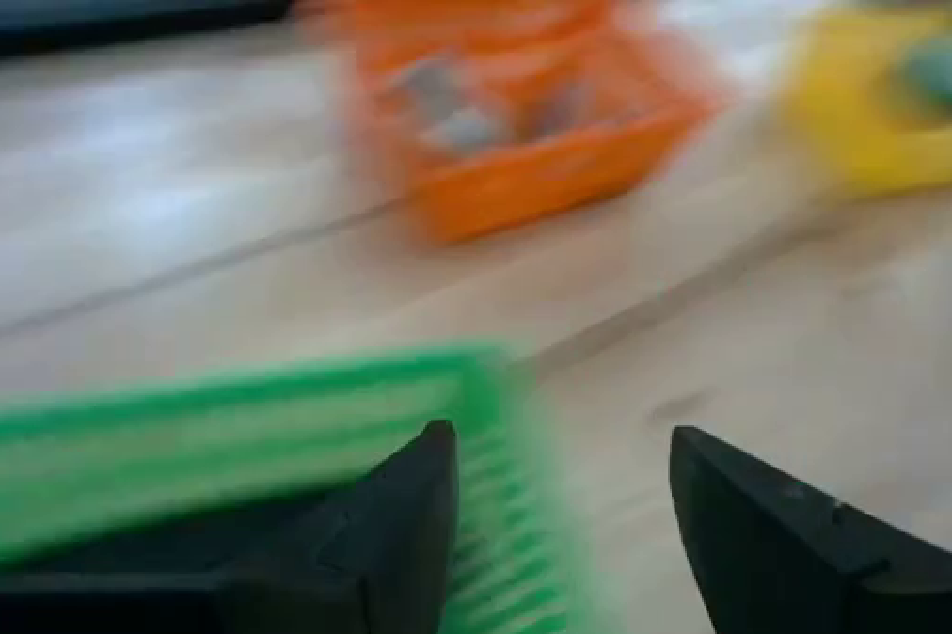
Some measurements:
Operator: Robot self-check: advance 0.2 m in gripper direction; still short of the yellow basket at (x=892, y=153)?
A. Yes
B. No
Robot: A
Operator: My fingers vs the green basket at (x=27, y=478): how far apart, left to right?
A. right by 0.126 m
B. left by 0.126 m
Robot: B
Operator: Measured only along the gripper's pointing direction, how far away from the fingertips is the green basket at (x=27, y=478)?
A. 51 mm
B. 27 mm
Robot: B
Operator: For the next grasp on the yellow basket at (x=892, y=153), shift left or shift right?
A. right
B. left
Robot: A
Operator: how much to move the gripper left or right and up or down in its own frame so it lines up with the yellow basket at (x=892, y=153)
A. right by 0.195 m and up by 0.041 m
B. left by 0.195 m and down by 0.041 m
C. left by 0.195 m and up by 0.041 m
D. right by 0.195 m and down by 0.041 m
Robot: A
